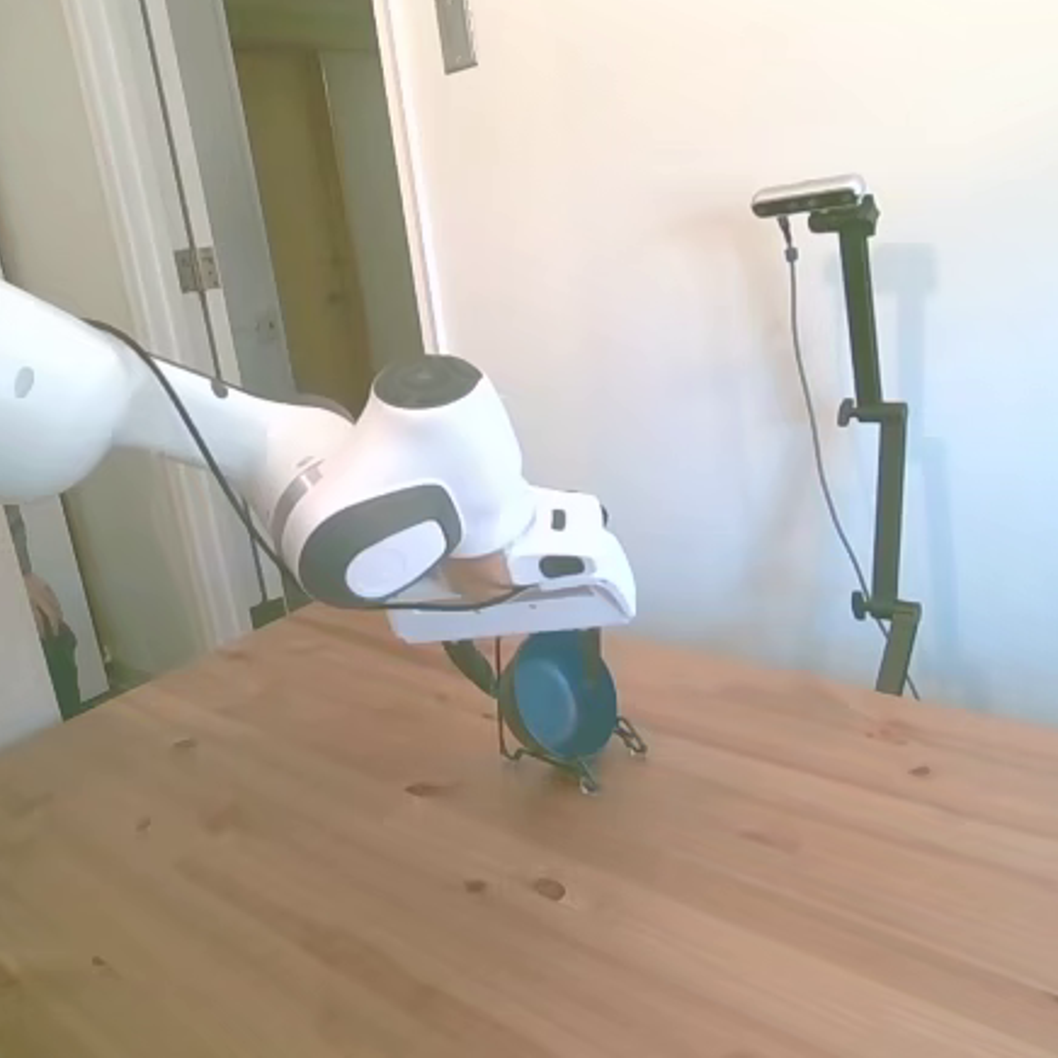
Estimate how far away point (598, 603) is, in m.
0.74
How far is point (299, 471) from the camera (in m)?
0.64
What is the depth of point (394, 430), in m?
0.61
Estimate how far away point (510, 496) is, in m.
0.66
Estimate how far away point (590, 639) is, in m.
0.78
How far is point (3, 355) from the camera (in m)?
0.45
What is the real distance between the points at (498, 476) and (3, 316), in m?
0.31
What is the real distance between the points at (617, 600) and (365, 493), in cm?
23.0
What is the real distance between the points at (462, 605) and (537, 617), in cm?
6.0
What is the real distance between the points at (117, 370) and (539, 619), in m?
0.38
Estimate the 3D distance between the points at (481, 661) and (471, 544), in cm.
17.9
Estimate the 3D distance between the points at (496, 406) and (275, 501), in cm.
16.3
